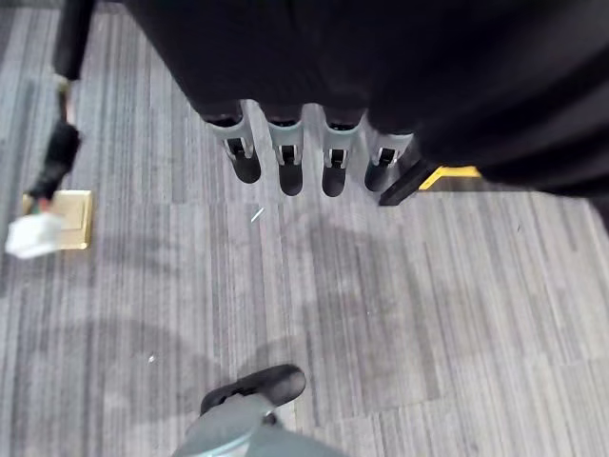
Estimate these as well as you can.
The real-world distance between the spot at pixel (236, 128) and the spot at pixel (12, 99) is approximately 28.8 inches.
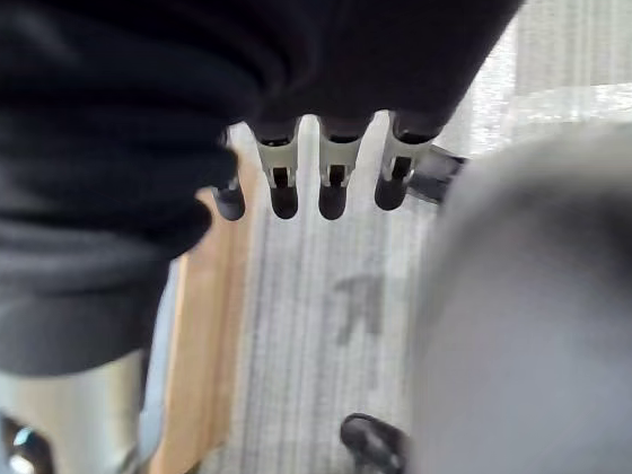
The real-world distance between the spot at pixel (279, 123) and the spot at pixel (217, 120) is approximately 2.3 inches.
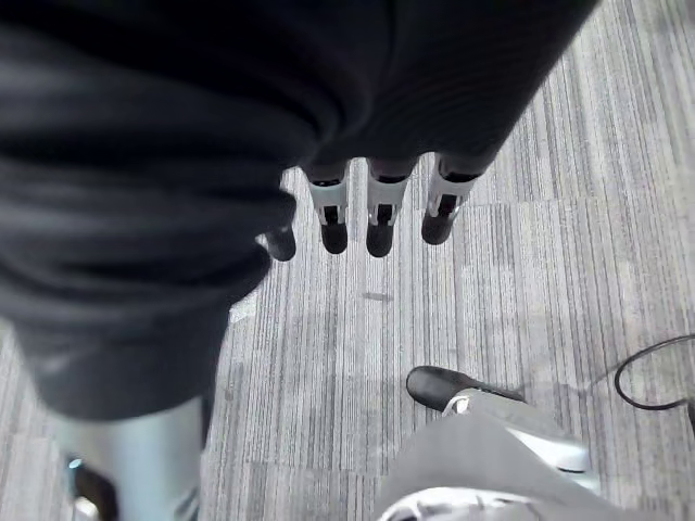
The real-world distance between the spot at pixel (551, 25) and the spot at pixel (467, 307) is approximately 23.1 inches.
